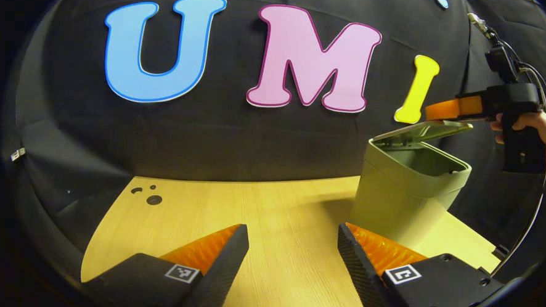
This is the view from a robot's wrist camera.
| wooden table position in the image | (266, 208) |
| the surface at (241, 9) depth value | 33.9 cm. |
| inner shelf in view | No. |
| the surface at (132, 159) minus the pale green desktop bin at pixel (408, 196) depth | 23.9 cm. |
